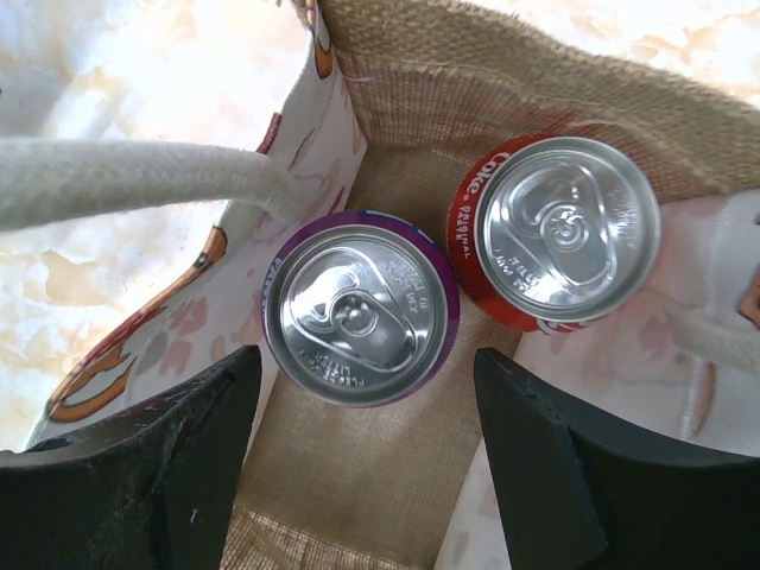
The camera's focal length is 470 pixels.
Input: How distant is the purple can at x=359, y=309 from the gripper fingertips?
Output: ~2.0 cm
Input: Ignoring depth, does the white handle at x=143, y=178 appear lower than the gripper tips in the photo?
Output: no
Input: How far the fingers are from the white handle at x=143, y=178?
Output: ~9.6 cm
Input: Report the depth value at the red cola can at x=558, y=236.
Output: ~13.4 cm
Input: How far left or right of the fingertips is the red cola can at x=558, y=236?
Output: right: 5.6 cm
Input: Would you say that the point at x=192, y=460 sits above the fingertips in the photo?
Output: no
